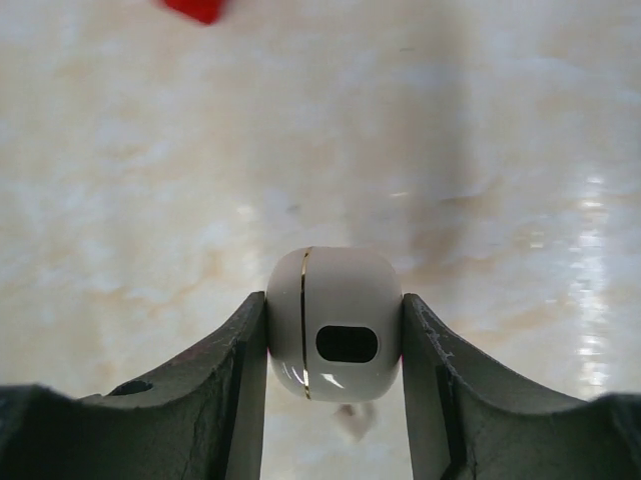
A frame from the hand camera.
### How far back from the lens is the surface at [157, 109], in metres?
0.23m.

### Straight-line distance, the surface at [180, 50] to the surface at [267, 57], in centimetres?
5cm.

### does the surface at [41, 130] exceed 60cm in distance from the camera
No.

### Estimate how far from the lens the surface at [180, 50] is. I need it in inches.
9in.

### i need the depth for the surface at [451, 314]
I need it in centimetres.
19cm.

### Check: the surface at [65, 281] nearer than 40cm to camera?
Yes.

